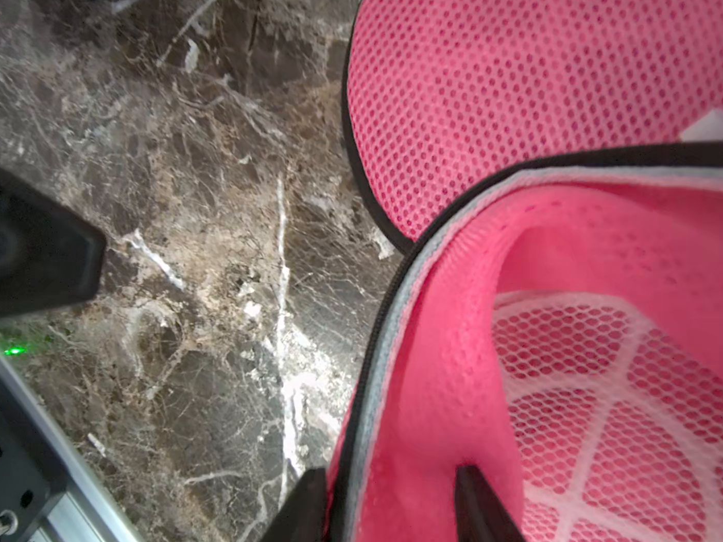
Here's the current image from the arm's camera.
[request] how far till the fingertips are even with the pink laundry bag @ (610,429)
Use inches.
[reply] 1.3 in
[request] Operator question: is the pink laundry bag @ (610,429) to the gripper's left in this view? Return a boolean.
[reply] false
